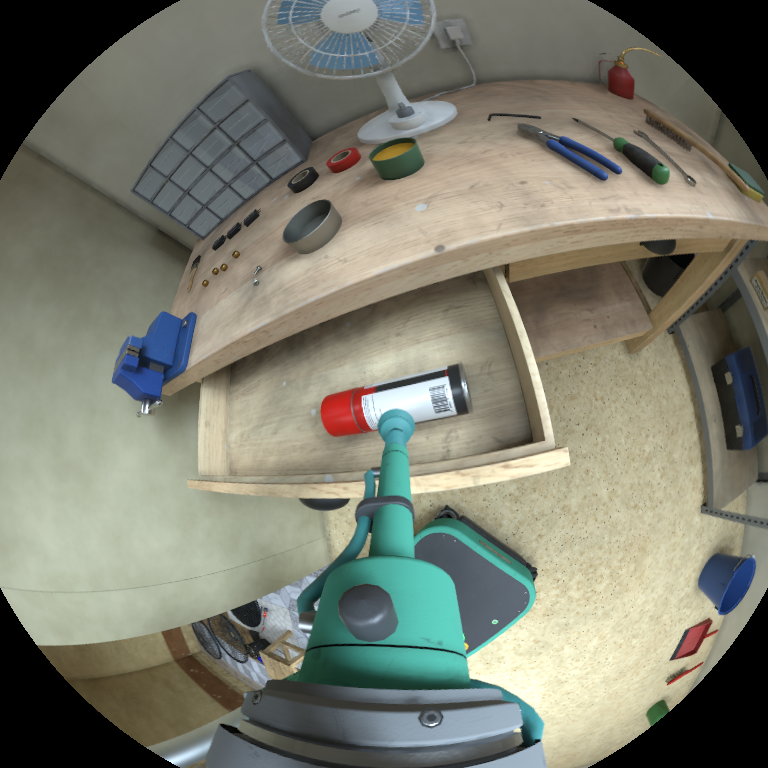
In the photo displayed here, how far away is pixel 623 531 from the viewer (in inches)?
24.47

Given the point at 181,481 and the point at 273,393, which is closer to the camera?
the point at 273,393

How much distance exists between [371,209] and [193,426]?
80.0 centimetres

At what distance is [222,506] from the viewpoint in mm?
693

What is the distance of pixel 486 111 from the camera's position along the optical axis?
0.886 feet

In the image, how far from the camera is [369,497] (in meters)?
0.125

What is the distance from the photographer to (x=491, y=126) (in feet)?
0.832

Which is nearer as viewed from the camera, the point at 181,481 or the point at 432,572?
the point at 432,572

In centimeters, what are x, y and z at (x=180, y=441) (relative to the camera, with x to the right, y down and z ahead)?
(-62.4, 17.6, 62.1)

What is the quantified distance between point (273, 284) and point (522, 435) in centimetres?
39.0

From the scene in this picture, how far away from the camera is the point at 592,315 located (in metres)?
0.679

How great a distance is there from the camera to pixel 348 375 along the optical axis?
0.427 metres

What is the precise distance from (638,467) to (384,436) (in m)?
1.165

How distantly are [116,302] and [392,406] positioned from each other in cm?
85.3

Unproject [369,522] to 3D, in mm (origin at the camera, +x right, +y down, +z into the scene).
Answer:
(-7, 63, 108)

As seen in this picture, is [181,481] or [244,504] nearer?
[181,481]

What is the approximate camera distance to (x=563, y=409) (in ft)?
2.851

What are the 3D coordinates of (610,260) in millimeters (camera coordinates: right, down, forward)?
(384, -210, 291)

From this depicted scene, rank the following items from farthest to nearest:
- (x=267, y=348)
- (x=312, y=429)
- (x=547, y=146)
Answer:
(x=267, y=348) → (x=312, y=429) → (x=547, y=146)

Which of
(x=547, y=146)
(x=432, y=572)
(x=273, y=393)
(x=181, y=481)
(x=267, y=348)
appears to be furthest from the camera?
(x=181, y=481)

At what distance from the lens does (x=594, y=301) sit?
682 mm

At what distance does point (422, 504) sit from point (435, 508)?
5.8cm

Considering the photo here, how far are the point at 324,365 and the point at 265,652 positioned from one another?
5.484 feet
